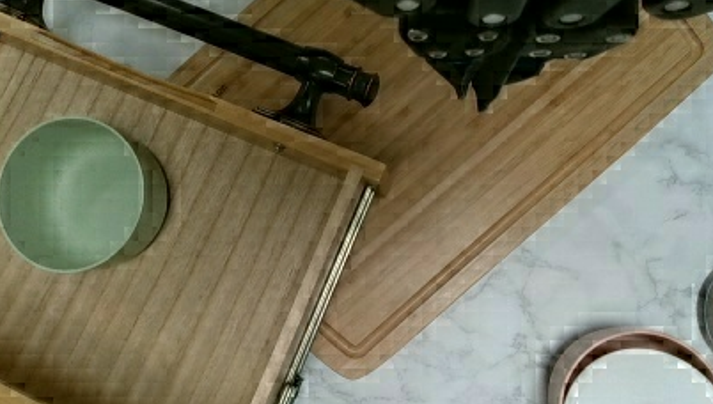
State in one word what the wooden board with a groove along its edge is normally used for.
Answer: Cutting
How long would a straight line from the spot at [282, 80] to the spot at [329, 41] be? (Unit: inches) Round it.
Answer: 2 inches
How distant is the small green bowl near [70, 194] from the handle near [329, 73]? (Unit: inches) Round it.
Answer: 9 inches
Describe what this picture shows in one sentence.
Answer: A black gripper hangs over a grooved wooden board on a marble-patterned surface, beside an open wooden drawer with a green bowl in it and a pinkish round dish partly in view.
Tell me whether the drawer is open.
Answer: Yes, the drawer is open.
